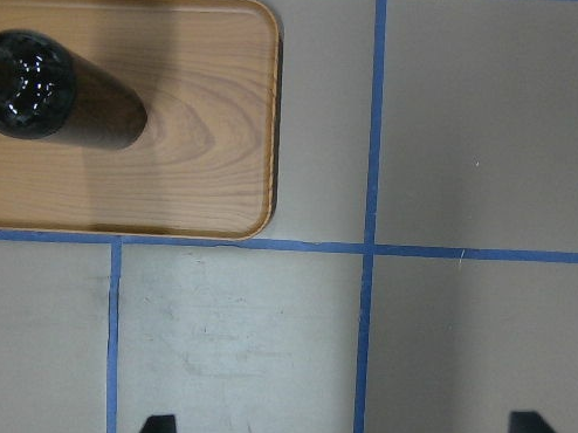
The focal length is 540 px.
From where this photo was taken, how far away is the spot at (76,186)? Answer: 52.6 cm from the camera.
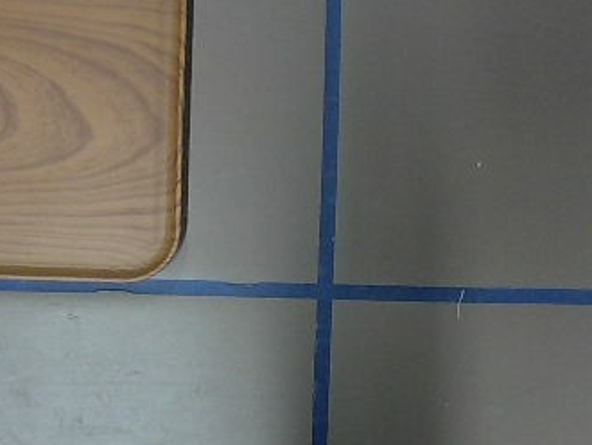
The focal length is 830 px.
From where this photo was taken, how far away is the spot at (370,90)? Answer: 53.6 cm from the camera.
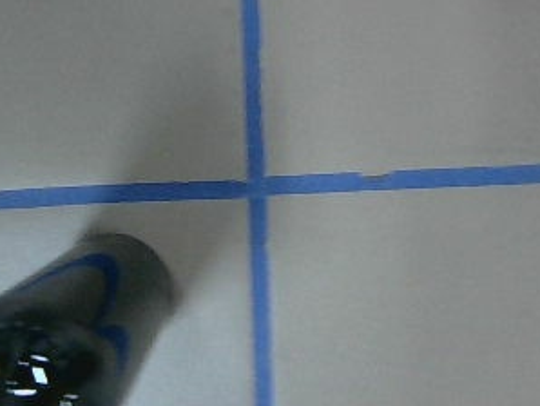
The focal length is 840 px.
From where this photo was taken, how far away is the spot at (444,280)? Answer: 44.9 cm from the camera.
